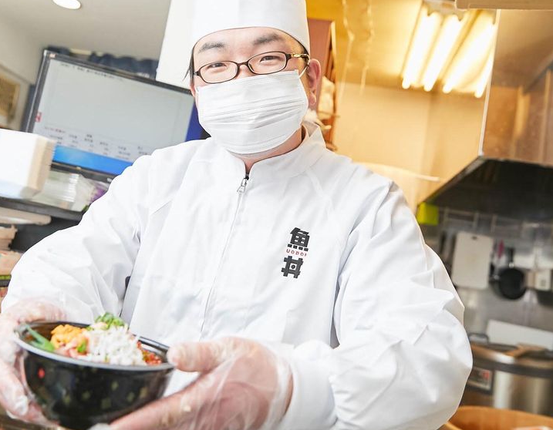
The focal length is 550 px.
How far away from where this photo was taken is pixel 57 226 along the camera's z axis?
1791 millimetres

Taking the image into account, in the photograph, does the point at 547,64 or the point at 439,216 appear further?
the point at 439,216

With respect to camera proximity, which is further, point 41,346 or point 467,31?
point 467,31

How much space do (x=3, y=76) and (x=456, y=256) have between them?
4893 mm

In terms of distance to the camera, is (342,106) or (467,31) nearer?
(467,31)

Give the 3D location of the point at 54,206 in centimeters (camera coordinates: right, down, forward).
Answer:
(-65, -2, 159)

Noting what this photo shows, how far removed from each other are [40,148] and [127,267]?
21.8 inches

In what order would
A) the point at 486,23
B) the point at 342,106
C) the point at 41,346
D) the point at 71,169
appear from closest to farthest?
the point at 41,346 < the point at 71,169 < the point at 486,23 < the point at 342,106

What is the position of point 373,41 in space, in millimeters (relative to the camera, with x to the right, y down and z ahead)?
(747, -1331, 4231)

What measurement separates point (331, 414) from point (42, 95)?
1581mm

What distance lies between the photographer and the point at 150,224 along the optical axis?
4.18ft

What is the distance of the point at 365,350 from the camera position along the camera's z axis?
85 cm

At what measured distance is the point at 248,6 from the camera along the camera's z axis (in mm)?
1373

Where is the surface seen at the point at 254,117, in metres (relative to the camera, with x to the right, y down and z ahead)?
(-0.05, -0.22, 1.25)

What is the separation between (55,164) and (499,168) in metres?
1.88

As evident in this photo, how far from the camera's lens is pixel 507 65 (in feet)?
6.70

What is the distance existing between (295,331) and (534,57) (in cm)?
154

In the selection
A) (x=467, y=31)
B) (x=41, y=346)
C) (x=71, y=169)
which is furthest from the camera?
(x=467, y=31)

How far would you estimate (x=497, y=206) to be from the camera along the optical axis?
3560 mm

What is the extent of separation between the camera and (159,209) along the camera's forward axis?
1.29 m

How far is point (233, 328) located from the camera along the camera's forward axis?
45.8 inches

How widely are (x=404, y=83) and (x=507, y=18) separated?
2561 millimetres

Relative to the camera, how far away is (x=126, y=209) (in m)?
1.28
